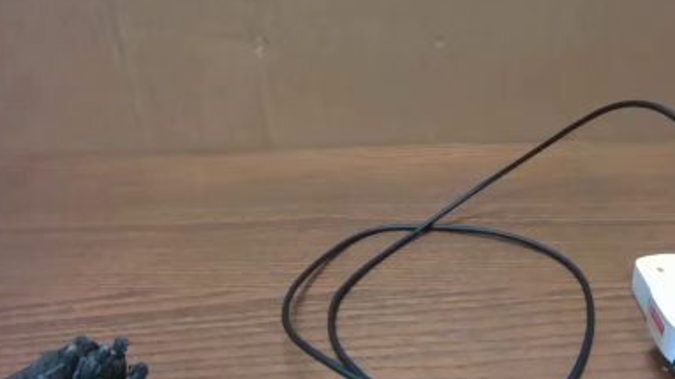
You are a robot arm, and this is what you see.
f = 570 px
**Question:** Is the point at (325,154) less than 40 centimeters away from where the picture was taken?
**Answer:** no

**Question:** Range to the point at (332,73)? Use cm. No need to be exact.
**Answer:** 61 centimeters

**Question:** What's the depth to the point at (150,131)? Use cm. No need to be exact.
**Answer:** 68 centimeters

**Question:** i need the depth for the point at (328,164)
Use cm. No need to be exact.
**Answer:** 61 centimeters

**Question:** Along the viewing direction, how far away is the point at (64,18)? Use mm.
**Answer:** 631 millimeters

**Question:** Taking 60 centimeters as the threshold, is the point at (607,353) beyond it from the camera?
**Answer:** no

